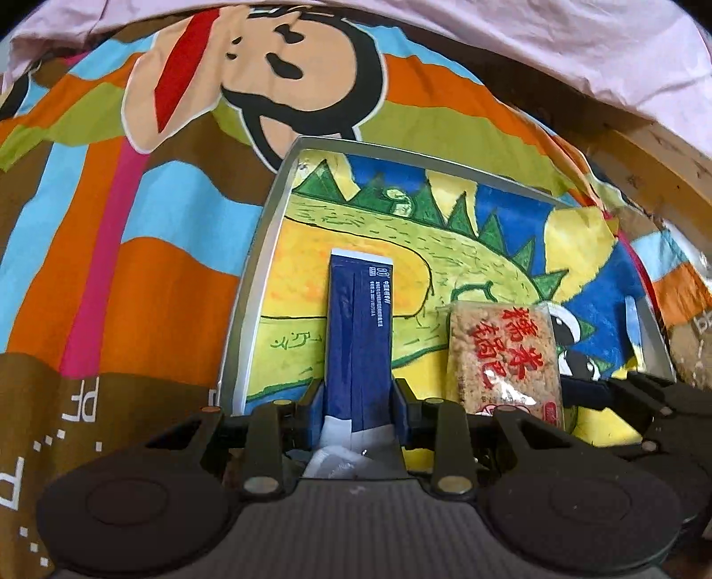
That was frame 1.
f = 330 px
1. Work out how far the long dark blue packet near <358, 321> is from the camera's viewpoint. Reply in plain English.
16.8 centimeters.
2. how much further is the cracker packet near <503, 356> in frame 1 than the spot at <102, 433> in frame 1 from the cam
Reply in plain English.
About 7.9 centimeters.
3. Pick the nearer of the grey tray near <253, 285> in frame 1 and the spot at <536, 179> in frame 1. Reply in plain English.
Looks like the grey tray near <253, 285> in frame 1.
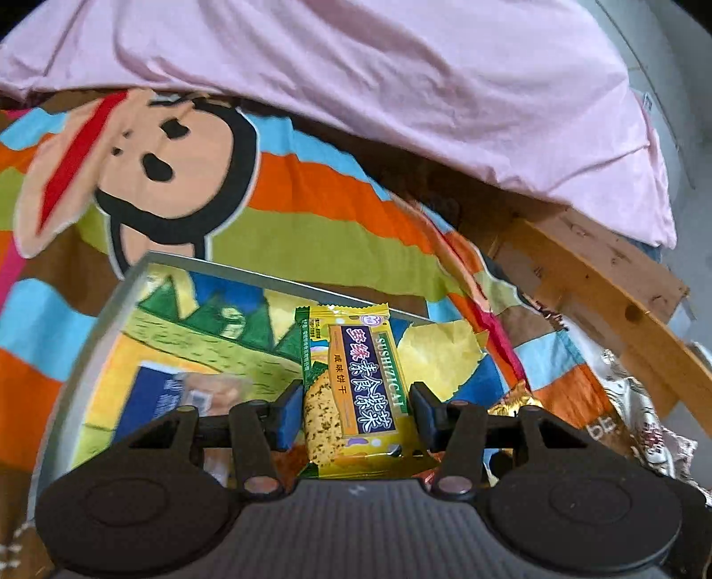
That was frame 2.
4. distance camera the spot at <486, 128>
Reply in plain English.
Looks like 44.1 centimeters.
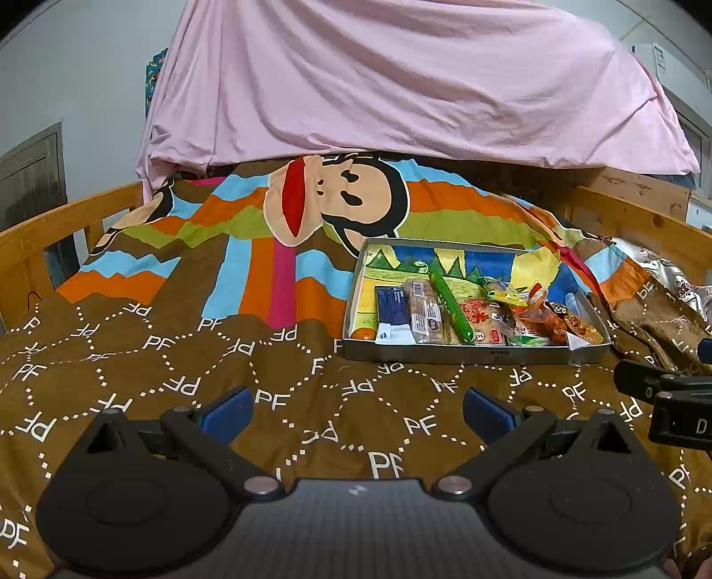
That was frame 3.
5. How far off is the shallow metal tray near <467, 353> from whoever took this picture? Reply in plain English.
Close to 36.2 centimeters.
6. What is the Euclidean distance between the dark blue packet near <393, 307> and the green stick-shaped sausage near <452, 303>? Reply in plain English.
About 7.7 centimeters.
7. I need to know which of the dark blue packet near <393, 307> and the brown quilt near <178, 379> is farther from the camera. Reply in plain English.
The dark blue packet lies farther out.
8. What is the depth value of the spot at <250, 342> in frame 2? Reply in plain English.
Depth: 27.8 centimeters.
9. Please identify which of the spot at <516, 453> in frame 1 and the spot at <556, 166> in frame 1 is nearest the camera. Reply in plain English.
The spot at <516, 453> in frame 1, it seems.
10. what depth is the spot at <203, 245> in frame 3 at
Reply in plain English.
49.4 centimeters or so.
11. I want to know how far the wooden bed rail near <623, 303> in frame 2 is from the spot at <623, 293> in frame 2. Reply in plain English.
Roughly 1.5 centimeters in a straight line.
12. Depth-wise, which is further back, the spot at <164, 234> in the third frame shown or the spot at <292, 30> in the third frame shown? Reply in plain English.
The spot at <292, 30> in the third frame shown is the farther one.
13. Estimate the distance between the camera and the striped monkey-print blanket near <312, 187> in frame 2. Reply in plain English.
Estimated at 37.3 centimeters.
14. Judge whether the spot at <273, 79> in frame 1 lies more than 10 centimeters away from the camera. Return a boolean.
true
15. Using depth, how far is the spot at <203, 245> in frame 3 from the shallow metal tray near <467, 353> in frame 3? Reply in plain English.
The distance is about 43.1 centimeters.
